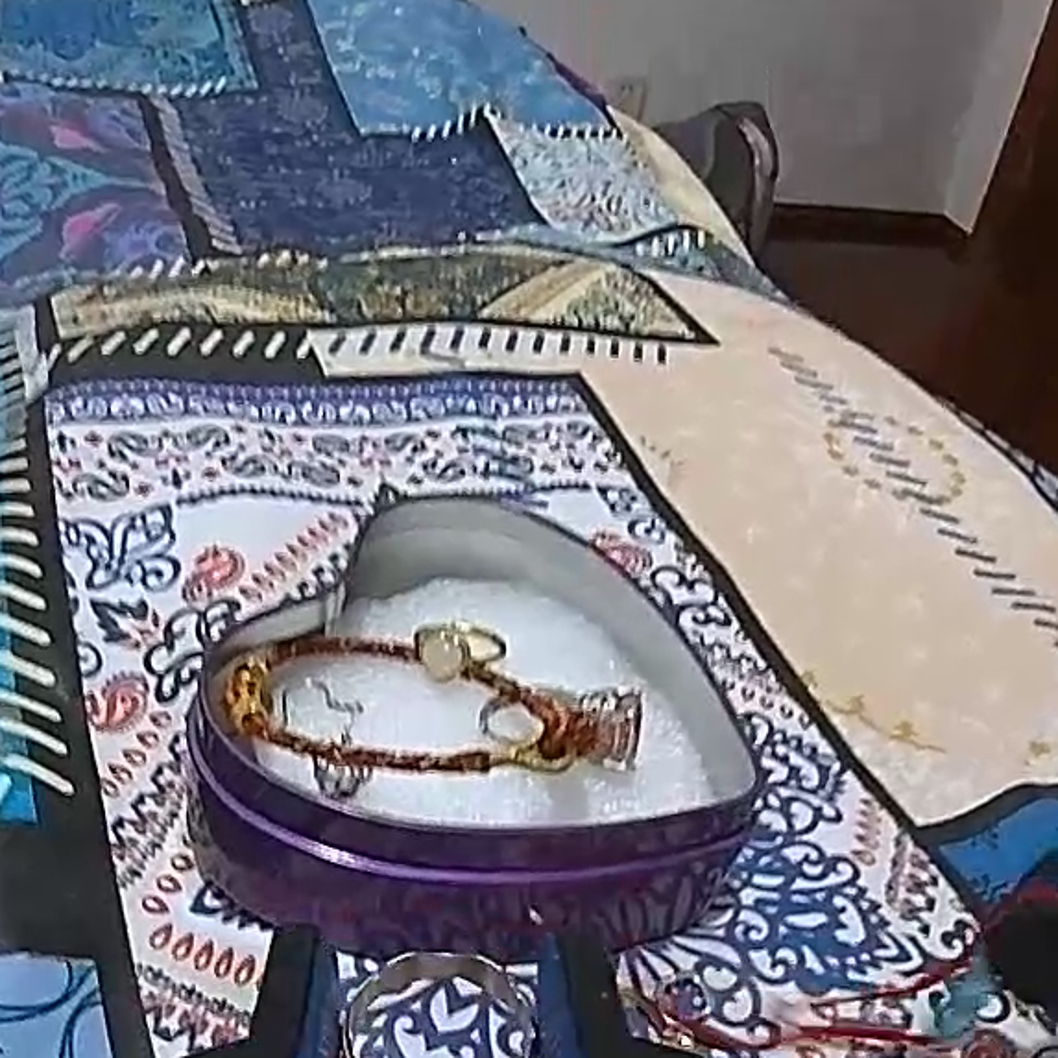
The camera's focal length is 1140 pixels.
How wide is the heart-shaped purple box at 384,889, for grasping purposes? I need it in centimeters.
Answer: Close to 9.9 centimeters.
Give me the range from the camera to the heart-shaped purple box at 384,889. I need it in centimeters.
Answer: The heart-shaped purple box at 384,889 sits about 18.3 centimeters away.
